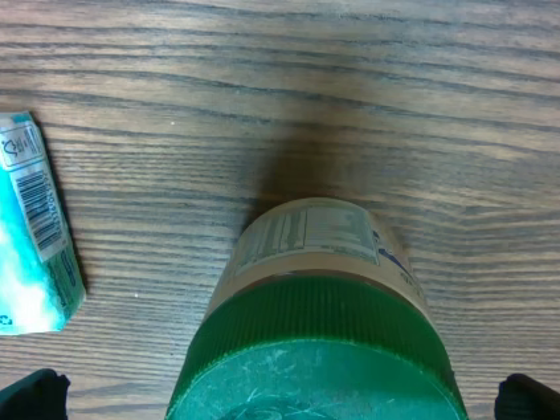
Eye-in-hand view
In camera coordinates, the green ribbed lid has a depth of 3.1 inches.
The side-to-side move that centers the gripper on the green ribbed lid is 0.2 inches right.
